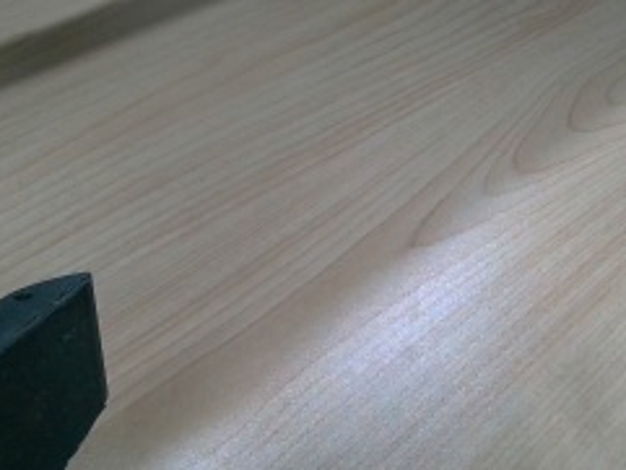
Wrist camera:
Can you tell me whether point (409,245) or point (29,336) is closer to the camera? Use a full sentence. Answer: Point (409,245) and point (29,336) differ in depth, and the closer of them is point (29,336).
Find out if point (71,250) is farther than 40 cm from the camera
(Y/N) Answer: N
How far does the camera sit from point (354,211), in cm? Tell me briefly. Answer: The scene depth at point (354,211) is 17 cm.
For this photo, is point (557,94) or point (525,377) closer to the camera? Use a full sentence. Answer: Between point (557,94) and point (525,377), the one more in the foreground is point (525,377).
